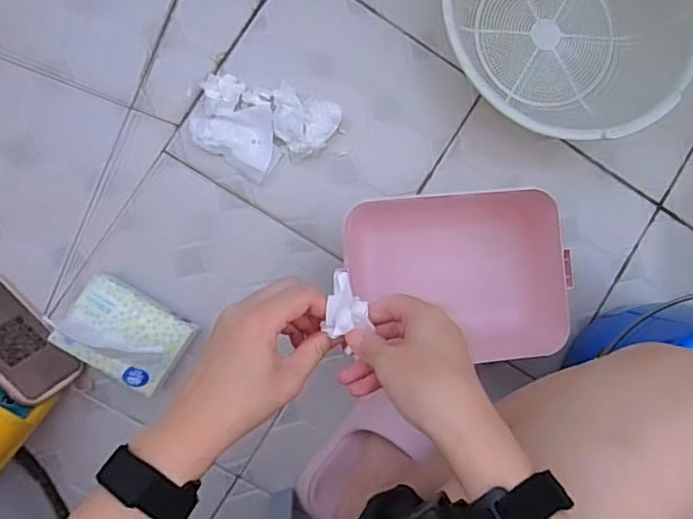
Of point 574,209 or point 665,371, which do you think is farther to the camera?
point 574,209

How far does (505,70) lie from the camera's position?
752 mm

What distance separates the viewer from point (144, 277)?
77.3 cm

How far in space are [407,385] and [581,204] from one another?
54.7 cm

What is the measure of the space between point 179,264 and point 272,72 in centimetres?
27.3

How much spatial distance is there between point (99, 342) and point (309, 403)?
26.0 centimetres

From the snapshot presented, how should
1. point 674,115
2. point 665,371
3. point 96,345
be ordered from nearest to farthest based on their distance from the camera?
point 665,371 → point 96,345 → point 674,115

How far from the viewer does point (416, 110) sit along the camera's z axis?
76.5cm

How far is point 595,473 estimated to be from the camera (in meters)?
0.37

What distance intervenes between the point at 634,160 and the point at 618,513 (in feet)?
1.83

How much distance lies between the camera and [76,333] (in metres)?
0.70

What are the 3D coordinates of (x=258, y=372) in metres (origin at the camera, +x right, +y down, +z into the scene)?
(-0.055, 0.072, 0.393)

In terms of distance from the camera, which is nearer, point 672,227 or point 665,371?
point 665,371

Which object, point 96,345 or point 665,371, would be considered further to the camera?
point 96,345

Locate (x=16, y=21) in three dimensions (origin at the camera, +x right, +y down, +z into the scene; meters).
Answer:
(-0.402, -0.297, 0.770)

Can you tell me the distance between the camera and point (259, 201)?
76.5 cm

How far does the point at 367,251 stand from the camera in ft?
2.48

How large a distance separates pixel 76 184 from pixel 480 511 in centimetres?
65.2

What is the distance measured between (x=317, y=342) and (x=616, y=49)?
62.5cm

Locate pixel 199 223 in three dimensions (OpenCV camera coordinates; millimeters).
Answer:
(-182, -48, 770)

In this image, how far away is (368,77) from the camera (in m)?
0.77

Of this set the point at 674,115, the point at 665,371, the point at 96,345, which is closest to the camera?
the point at 665,371

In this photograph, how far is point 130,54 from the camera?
0.77m
